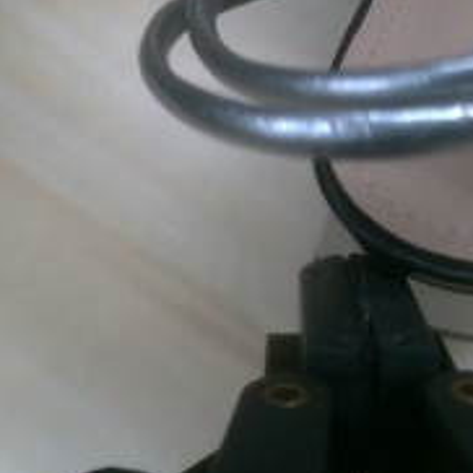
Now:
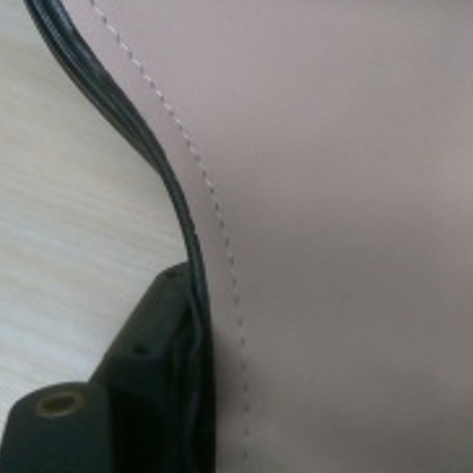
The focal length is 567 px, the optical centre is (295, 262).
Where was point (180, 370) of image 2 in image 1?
on the gripper
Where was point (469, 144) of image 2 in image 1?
out of view
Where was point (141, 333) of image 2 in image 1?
on the gripper
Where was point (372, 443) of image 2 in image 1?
out of view
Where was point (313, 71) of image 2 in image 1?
out of view
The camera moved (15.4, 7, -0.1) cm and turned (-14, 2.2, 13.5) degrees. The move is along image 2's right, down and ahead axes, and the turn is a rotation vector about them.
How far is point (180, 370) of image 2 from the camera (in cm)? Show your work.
In image 1: it moves with the camera, so can't triangulate
Depth by eye ≈ 7.5 cm
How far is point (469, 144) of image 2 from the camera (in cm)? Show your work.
In image 1: out of view, so can't triangulate
Depth by eye ≈ 7.7 cm
